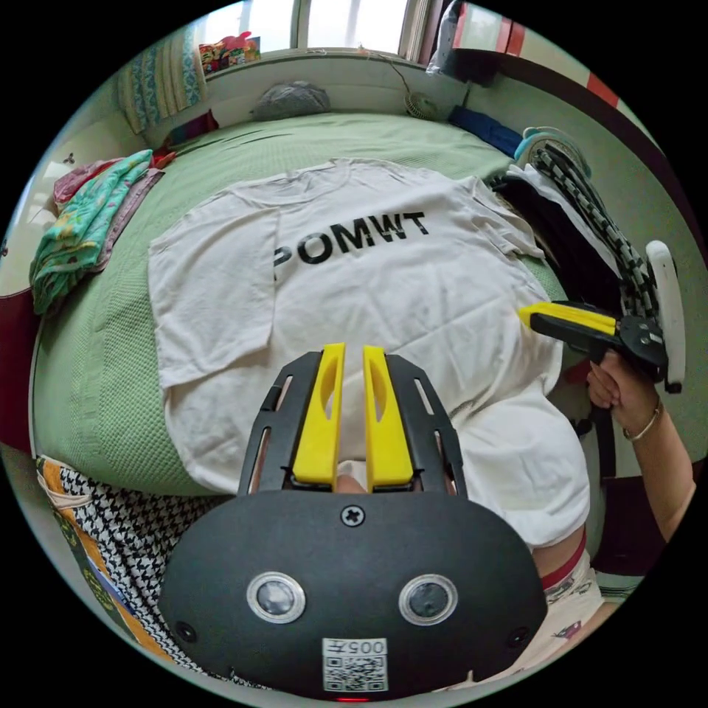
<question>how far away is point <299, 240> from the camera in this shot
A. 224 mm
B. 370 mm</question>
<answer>A. 224 mm</answer>
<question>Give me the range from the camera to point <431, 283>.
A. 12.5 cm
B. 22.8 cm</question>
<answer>B. 22.8 cm</answer>
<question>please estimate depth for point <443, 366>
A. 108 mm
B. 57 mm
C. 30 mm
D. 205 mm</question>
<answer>D. 205 mm</answer>
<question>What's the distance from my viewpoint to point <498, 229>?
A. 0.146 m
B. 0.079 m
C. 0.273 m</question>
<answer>C. 0.273 m</answer>
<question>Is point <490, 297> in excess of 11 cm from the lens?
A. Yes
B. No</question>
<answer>A. Yes</answer>
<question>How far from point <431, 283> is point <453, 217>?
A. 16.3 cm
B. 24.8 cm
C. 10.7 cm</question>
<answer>A. 16.3 cm</answer>
